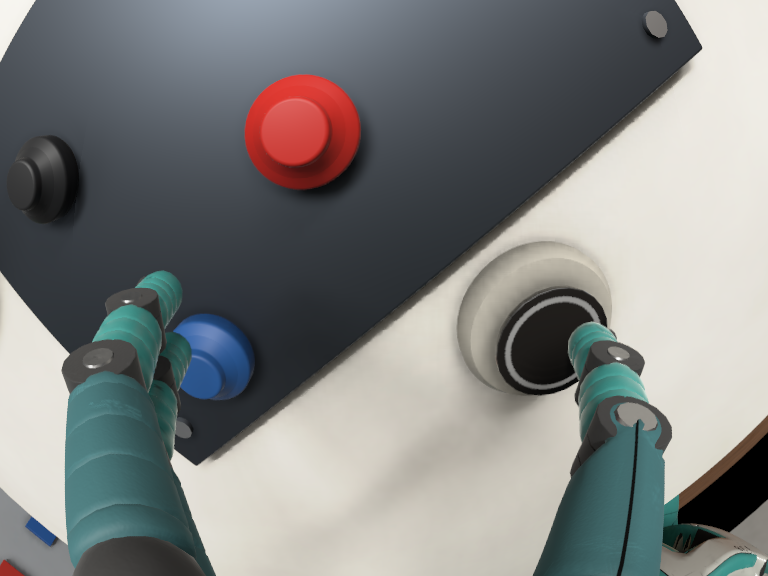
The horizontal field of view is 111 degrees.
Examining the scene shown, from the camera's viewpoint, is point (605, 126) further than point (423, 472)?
No

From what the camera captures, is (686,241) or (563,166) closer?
(563,166)

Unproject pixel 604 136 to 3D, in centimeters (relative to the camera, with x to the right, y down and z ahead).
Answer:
(12.4, -8.5, 18.9)

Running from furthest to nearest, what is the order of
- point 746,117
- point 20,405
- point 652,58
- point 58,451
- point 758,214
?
point 58,451, point 20,405, point 758,214, point 746,117, point 652,58

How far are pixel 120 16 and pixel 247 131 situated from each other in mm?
111

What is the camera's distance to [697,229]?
0.684ft

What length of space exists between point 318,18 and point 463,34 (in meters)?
0.067

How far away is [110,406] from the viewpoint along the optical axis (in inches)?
2.10

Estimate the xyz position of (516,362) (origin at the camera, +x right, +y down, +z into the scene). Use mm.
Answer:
(72, 40, 205)

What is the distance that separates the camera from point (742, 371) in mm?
256

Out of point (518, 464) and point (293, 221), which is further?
point (518, 464)

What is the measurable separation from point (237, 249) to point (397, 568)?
34.7cm

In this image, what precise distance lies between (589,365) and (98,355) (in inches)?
4.97

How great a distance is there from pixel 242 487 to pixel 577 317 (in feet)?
0.919

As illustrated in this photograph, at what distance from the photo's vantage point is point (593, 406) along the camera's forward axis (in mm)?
87

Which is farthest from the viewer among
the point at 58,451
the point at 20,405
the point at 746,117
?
the point at 58,451

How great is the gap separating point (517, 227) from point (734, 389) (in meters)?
0.292

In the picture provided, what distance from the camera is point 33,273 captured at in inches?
7.69

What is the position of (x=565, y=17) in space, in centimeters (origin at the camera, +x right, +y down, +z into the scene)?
(8.9, -13.3, 15.0)

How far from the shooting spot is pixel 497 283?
0.204 meters

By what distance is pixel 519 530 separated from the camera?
315mm

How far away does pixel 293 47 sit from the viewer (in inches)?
6.20

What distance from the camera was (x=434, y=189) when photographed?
0.184m
